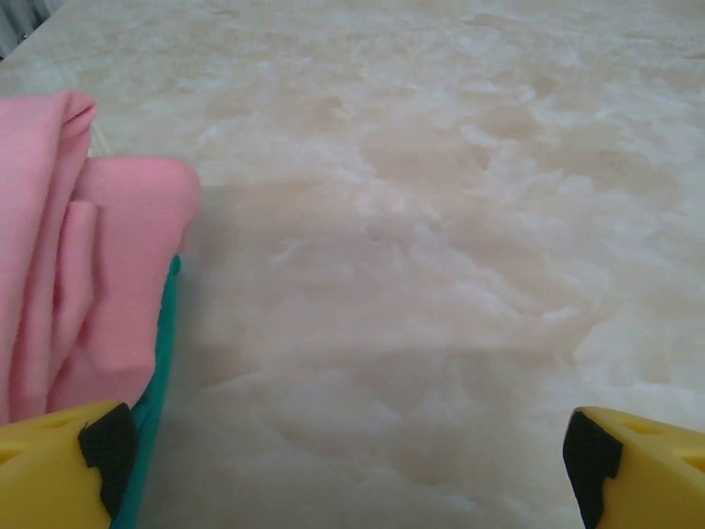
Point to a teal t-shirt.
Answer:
[162,353]

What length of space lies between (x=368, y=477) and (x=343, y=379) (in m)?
0.034

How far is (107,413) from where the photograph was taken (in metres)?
0.086

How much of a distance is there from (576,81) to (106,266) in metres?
0.304

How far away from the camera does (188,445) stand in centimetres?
14.3

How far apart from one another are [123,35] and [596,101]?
1.137ft

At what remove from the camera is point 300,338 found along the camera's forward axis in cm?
16.8

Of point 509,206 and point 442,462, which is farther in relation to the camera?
point 509,206

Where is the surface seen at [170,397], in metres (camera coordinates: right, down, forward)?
(-0.062, 0.046, 0.154)

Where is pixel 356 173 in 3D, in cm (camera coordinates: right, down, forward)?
(0.6, -5.0, 23.0)

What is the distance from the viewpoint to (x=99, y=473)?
0.083 m

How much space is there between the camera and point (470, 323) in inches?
6.78

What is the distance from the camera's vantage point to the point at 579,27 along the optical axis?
13.33 inches

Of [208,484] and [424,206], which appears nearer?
[208,484]

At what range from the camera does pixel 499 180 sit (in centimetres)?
22.5

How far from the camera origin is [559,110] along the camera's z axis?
0.873 feet

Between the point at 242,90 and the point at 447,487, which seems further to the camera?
the point at 242,90

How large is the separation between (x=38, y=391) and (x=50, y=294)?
2.5 cm
